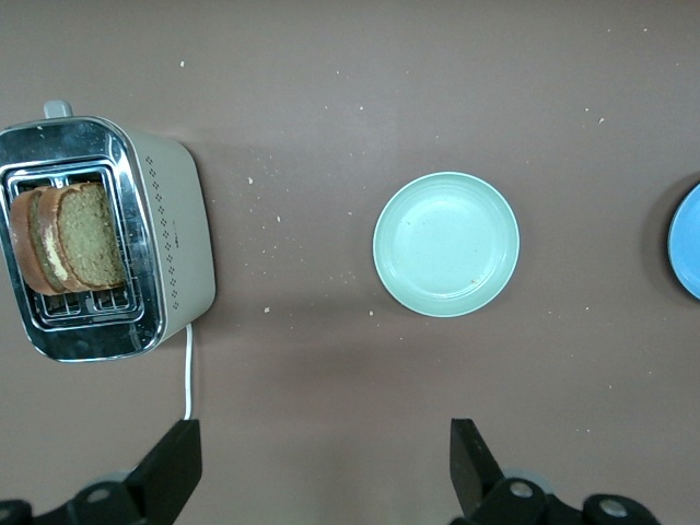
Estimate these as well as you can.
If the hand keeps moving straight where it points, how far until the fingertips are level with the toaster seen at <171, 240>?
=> That'd be 308 millimetres.
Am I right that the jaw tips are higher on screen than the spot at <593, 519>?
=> Yes.
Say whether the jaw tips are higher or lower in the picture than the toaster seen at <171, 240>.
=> The jaw tips are lower in the picture.
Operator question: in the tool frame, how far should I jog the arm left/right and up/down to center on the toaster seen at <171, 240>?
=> The gripper should go 191 millimetres to the left and 66 millimetres up.
